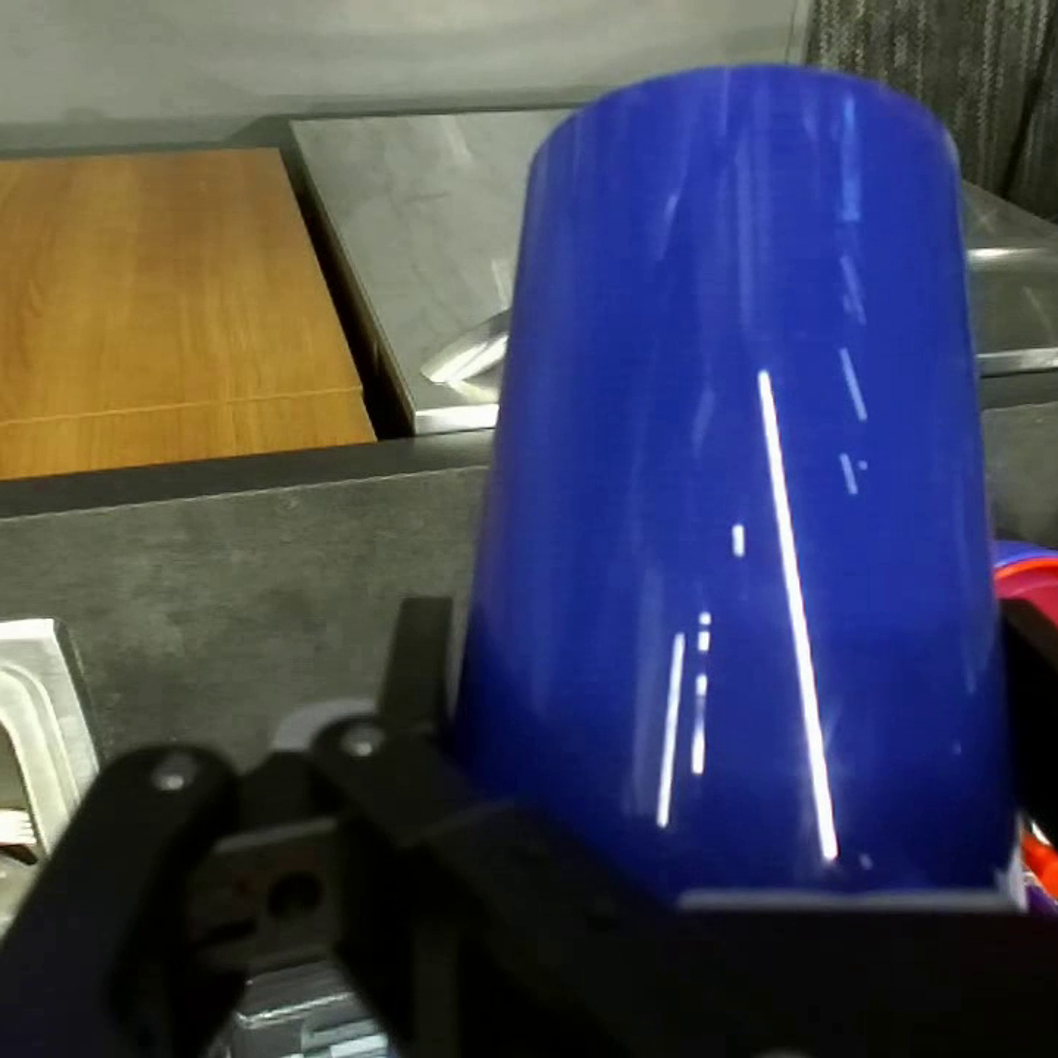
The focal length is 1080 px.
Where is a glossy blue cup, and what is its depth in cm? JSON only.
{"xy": [732, 695], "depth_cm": 12.1}
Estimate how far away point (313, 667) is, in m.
0.607
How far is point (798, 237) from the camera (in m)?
0.135
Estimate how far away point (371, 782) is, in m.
0.110
